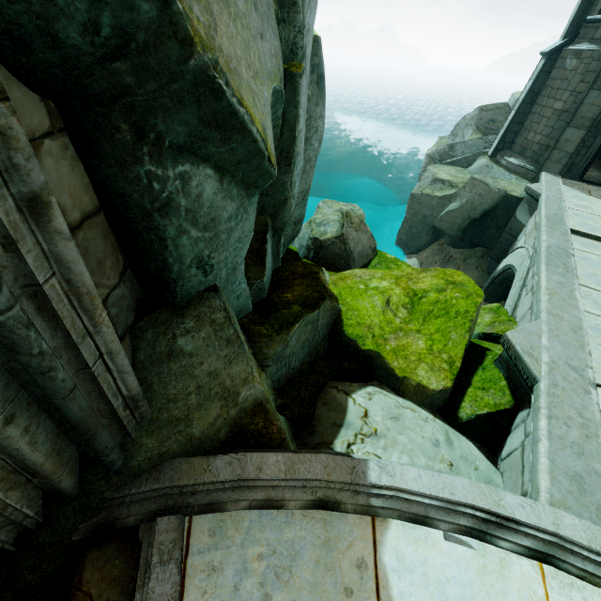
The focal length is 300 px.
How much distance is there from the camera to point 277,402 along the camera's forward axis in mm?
4266

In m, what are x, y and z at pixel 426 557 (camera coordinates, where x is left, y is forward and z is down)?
(-1.11, 2.64, 2.26)

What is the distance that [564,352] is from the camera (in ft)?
14.8

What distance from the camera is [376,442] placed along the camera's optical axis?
12.6 feet

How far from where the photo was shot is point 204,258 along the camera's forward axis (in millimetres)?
2549

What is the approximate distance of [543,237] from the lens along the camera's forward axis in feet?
24.9

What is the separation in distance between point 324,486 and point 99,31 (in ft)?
11.5

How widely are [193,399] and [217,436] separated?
544 millimetres

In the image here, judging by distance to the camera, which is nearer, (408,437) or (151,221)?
(151,221)

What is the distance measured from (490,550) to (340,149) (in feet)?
236

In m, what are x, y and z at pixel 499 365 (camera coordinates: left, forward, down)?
(-3.34, 5.05, 1.10)

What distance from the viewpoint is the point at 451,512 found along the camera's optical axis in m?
2.84

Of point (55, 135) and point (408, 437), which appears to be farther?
point (408, 437)

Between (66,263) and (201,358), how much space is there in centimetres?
155

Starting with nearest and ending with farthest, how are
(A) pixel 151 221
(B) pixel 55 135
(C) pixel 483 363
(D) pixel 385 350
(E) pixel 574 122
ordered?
(B) pixel 55 135 → (A) pixel 151 221 → (D) pixel 385 350 → (C) pixel 483 363 → (E) pixel 574 122

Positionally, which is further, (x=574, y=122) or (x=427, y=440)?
(x=574, y=122)

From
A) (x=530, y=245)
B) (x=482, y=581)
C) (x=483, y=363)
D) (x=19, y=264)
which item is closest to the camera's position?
(x=19, y=264)

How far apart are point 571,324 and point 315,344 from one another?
4.30 m

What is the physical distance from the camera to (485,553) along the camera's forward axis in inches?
106

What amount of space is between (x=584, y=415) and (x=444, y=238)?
470 inches

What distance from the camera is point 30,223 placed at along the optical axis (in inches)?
55.6

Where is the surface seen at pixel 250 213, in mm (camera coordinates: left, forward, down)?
(474, 2836, -820)

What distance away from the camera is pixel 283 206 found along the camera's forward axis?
4488 millimetres
